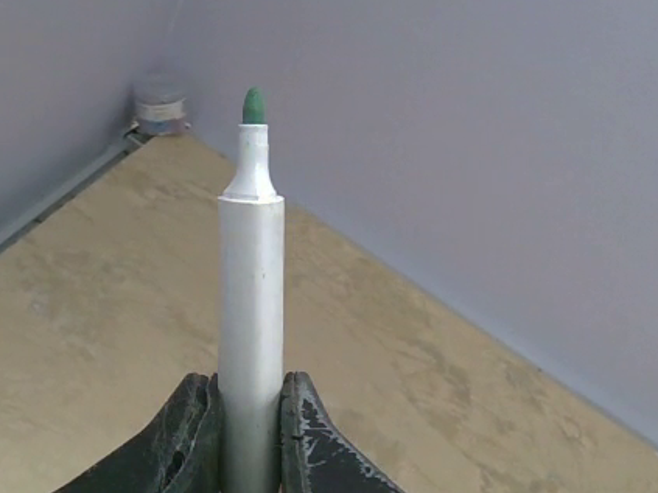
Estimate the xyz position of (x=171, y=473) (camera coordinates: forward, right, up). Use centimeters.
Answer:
(8.5, -2.1, -3.0)

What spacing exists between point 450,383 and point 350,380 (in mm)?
126

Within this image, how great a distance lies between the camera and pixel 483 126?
27.68 inches

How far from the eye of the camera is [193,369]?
56.7 cm

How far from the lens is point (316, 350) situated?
651 millimetres

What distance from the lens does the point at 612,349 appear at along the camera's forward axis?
0.789 m

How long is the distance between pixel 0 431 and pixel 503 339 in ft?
1.851

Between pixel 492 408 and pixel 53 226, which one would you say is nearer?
pixel 53 226

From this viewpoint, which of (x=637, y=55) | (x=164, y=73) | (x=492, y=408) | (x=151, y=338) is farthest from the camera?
(x=164, y=73)

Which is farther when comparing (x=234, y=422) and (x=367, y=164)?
(x=367, y=164)

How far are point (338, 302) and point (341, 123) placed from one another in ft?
0.647

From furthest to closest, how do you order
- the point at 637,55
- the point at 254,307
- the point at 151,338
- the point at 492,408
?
the point at 492,408 > the point at 637,55 > the point at 151,338 > the point at 254,307

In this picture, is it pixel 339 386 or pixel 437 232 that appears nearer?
pixel 339 386

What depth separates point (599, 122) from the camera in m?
0.668

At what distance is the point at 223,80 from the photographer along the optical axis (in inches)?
30.00

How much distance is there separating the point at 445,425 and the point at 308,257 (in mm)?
228

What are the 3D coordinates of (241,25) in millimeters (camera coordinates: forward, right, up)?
(723, -95, 236)

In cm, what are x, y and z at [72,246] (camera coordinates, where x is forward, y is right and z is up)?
(59.2, -23.2, 0.0)

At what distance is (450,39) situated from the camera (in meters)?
0.670

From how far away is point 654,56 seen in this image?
62.7cm

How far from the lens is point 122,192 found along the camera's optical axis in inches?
26.28

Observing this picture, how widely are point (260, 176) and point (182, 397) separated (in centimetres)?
4.2
